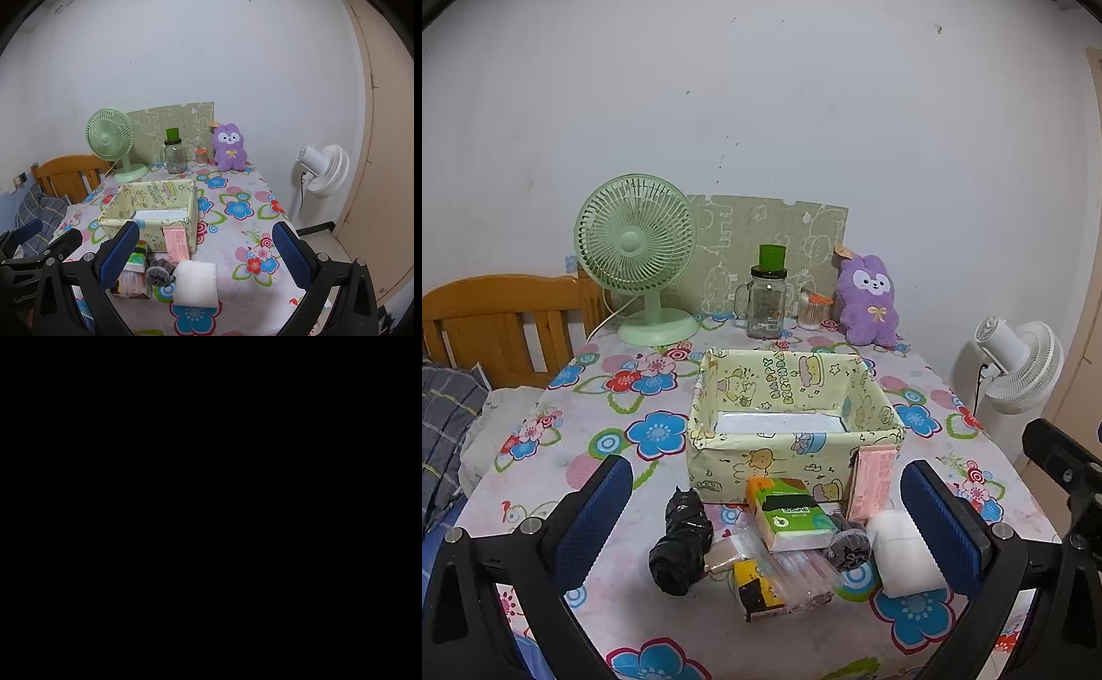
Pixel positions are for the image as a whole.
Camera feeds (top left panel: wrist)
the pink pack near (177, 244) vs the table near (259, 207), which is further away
the table
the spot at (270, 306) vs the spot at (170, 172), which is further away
the spot at (170, 172)
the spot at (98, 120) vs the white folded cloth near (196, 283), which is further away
the spot at (98, 120)
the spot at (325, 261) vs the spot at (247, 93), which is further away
the spot at (247, 93)
